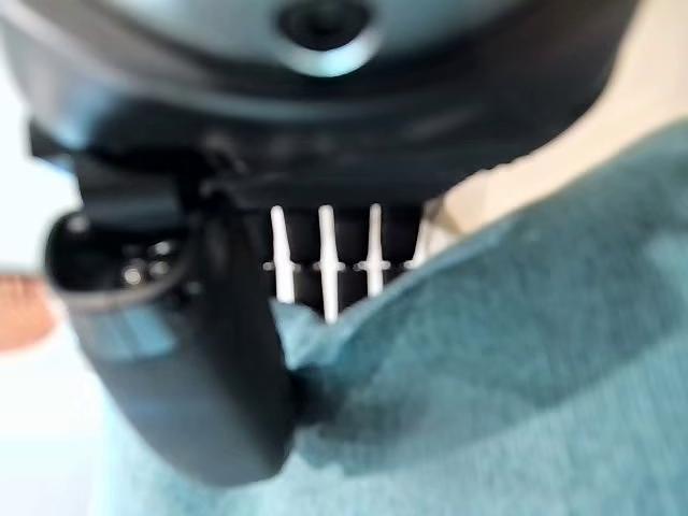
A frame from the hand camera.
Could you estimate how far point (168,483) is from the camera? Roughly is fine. ~11 cm
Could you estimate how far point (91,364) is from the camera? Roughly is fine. ~6 cm
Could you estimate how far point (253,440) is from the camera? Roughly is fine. ~8 cm
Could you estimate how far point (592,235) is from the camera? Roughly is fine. ~8 cm
